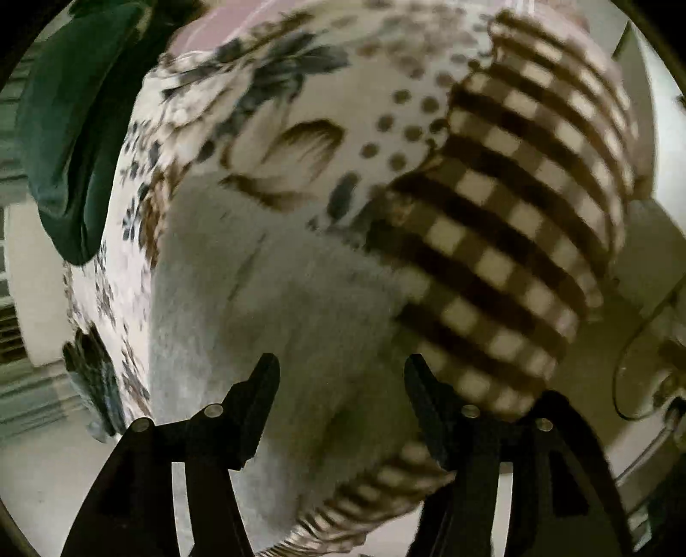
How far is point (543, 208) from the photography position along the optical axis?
9.5cm

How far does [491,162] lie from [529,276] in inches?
2.29

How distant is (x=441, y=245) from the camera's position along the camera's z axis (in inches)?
4.69

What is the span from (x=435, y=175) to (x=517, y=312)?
0.08 meters

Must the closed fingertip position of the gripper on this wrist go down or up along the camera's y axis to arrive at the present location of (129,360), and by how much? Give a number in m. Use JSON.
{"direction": "down", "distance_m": 0.077}

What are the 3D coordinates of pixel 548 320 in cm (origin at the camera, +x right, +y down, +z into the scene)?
(10.3, 1.6, 10.0)

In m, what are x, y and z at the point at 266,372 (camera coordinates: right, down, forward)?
(-0.031, 0.036, 0.104)

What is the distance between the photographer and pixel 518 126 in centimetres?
9.2

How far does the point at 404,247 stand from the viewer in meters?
0.13

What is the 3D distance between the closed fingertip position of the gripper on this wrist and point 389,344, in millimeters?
26

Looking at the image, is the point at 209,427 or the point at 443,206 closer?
the point at 209,427

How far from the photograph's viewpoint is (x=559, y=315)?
0.10 metres

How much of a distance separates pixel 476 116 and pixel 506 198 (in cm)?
4.6

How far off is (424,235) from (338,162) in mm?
62

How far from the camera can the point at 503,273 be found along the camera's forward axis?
108mm

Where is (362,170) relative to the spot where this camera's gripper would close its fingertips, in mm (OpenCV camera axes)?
(11, -98, 0)

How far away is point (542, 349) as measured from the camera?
10.2 centimetres

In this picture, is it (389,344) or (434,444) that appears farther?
(389,344)

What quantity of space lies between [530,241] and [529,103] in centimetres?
7.7

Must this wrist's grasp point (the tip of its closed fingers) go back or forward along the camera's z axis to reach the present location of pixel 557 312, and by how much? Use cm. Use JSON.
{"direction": "back", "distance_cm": 3.2}

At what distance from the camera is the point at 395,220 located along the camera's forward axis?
12.7 centimetres

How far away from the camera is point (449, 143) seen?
4.31 inches

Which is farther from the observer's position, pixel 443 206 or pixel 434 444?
pixel 443 206

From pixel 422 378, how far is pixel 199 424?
8.4cm

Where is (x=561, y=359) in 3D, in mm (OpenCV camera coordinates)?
(116, 38, 97)
